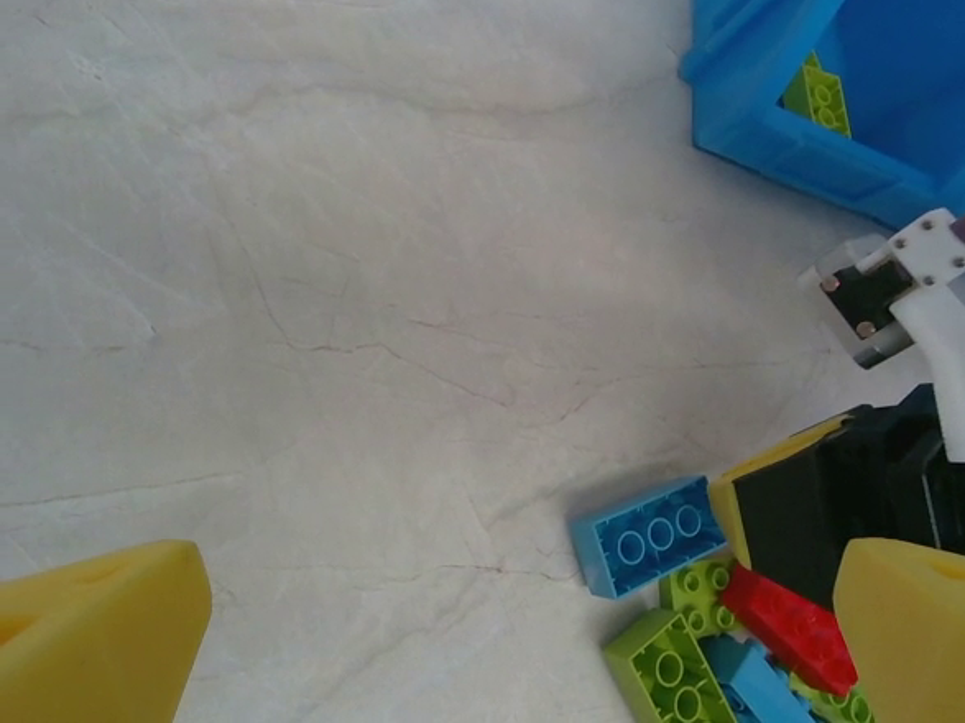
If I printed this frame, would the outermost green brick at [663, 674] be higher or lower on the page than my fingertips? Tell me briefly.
The outermost green brick at [663, 674] is lower in the frame.

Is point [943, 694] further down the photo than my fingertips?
Yes.

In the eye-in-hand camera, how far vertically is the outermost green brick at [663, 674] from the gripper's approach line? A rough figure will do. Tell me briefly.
17 cm down relative to the gripper axis.

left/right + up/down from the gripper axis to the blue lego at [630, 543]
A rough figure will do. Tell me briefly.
It's 5 cm right and 12 cm down.

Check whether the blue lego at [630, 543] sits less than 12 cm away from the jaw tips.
no

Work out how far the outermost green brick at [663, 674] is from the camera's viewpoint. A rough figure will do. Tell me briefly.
26 cm.

